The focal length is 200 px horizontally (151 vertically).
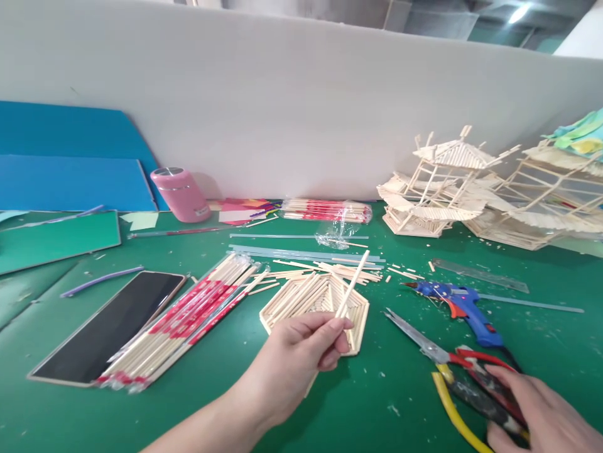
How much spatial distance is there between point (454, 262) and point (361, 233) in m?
0.205

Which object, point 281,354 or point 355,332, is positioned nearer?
point 281,354

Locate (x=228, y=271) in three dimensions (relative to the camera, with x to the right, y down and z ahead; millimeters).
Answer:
(-120, 99, 342)

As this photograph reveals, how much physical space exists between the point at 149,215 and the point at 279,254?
1.103ft

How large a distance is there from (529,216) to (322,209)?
0.415 meters

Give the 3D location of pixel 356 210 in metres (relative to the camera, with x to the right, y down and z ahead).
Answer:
(0.140, -0.054, 0.487)

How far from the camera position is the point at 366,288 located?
1.092ft

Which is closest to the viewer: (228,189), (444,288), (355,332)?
(355,332)

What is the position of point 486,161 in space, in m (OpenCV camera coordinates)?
(0.306, -0.142, 0.302)

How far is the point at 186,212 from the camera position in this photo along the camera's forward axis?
43.4 cm

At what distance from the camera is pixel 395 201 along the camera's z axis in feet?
1.326

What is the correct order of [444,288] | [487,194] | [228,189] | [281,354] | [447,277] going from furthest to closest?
[228,189] > [487,194] > [447,277] > [444,288] > [281,354]

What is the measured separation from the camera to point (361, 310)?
0.952 ft

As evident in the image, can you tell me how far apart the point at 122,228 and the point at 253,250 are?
28.9cm

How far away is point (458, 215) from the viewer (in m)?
0.356

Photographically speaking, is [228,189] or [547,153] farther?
[228,189]

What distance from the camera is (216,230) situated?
44.3 centimetres

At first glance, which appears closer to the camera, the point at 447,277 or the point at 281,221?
the point at 447,277

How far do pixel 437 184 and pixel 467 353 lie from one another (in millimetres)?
429

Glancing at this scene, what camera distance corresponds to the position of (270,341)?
0.176 m

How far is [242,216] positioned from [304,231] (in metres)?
0.158

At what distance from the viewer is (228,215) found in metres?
0.480

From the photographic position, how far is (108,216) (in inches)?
18.58
